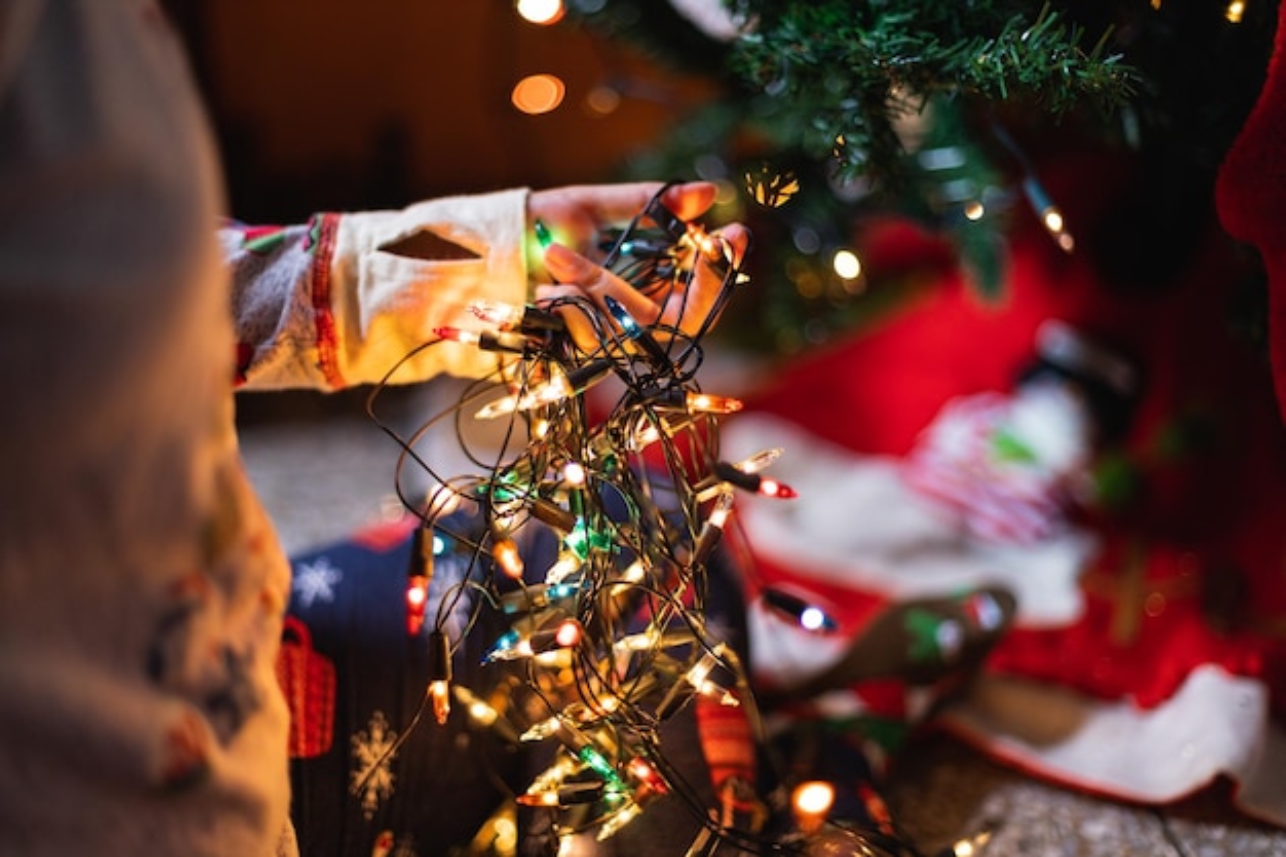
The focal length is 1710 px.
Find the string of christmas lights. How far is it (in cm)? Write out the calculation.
Position in the image: (598, 523)
Opposite edges: (568, 831), (617, 233)
Span in the image = sqrt((617 - 568)**2 + (831 - 233)**2) = 600 px
Real span ~ 40.0 cm
Distance from the camera = focal length * real span / span in the image = 1710 * 40.0 / 600 = 114.0 cm
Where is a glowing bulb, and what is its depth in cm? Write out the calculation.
Position in the image: (440, 677)
Opposite edges: (438, 631), (442, 724)
Span in the image = sqrt((442 - 438)**2 + (724 - 631)**2) = 93 px
Real span ~ 6.0 cm
Distance from the camera = focal length * real span / span in the image = 1710 * 6.0 / 93 = 110.3 cm
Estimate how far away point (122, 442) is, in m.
0.893
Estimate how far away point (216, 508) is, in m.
0.952
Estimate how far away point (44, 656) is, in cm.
90.2
